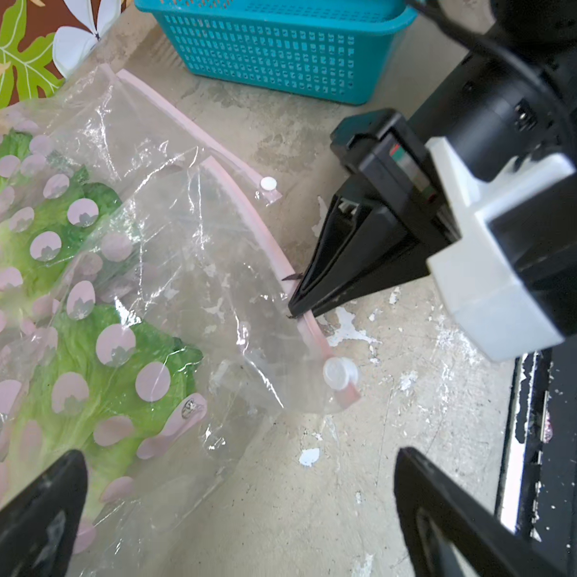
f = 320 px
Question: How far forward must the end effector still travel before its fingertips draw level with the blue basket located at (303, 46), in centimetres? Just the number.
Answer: 36.9

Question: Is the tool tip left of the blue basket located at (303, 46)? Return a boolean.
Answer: True

